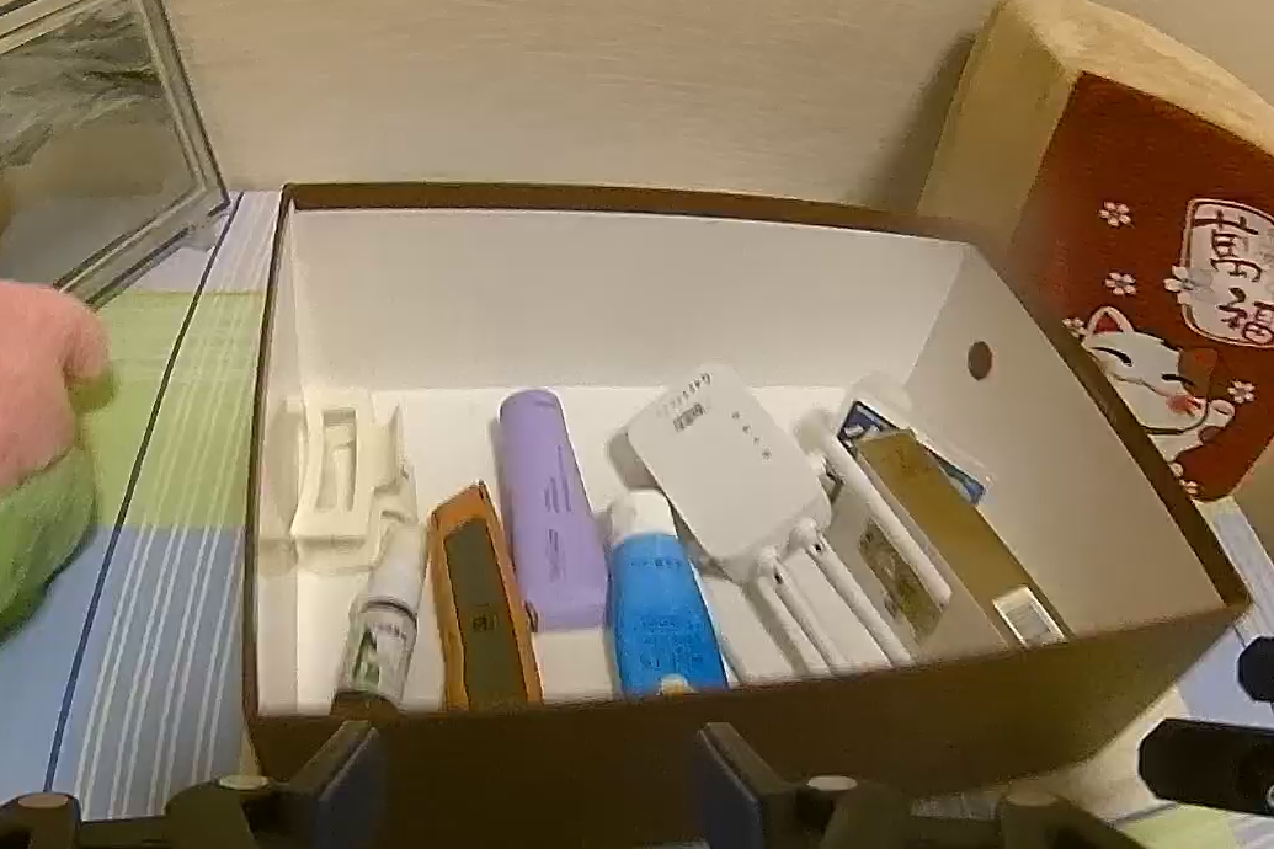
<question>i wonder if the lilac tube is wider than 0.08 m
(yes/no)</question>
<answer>No.</answer>
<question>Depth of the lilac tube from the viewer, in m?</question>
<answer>0.380 m.</answer>
